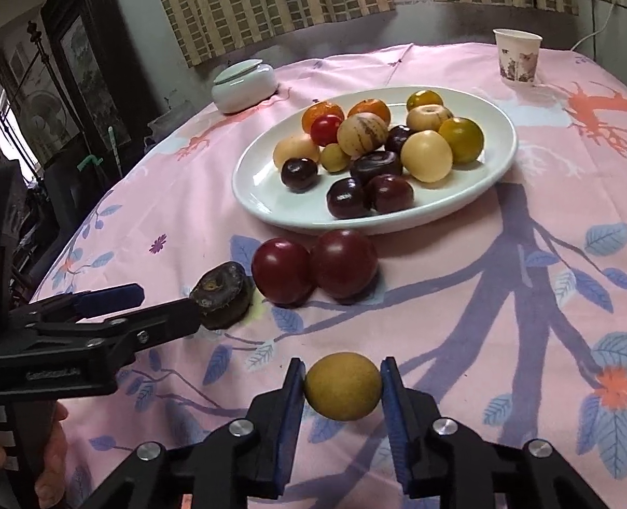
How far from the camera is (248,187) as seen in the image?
0.281m

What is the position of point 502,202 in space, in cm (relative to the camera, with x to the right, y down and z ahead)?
(13.5, -4.1, 20.0)

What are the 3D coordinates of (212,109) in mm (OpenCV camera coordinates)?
(-239, -340, 666)

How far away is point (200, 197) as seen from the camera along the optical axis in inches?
14.08

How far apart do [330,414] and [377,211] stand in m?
0.144

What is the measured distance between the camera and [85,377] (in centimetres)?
9.7

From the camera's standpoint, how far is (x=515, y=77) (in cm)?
34.0

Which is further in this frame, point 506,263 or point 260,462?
point 506,263

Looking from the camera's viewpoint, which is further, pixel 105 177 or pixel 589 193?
pixel 105 177

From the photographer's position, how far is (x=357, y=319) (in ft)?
0.587

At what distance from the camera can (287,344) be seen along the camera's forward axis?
0.180 metres

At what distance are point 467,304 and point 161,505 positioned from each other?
0.167 meters

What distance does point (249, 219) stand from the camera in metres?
0.290

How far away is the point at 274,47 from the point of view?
3.728ft

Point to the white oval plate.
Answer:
(265, 207)

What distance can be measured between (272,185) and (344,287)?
15.8 cm

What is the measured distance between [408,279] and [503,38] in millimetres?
400

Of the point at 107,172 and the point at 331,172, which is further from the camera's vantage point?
the point at 107,172
